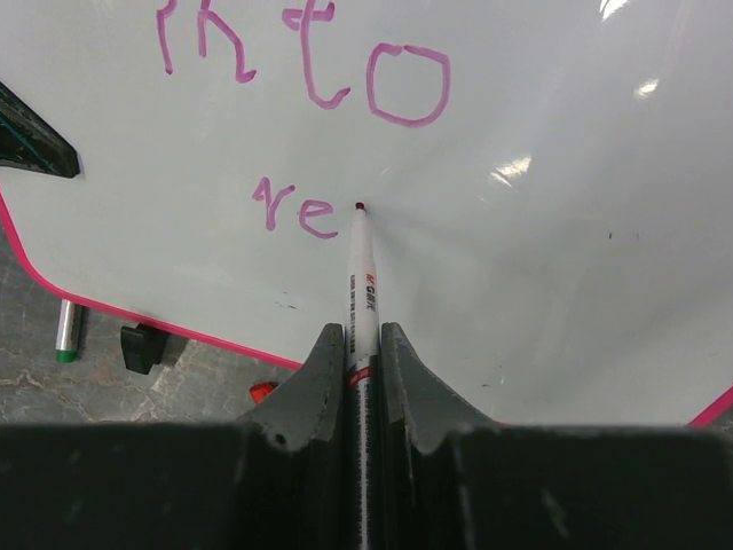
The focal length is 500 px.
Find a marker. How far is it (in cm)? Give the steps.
Location: (68, 325)
Edge pixels: (64, 362), (71, 301)
Apparent span = √((71 - 64)² + (362 - 301)²) = 61 px
True span ≈ 3.5 cm
Depth = focal length · true span / apparent span = 500 · 3.5 / 61 = 28.7 cm
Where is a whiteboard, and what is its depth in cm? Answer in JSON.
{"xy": [593, 154], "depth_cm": 15.7}
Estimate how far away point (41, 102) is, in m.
0.192
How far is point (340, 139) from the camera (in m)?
0.174
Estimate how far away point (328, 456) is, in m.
0.072
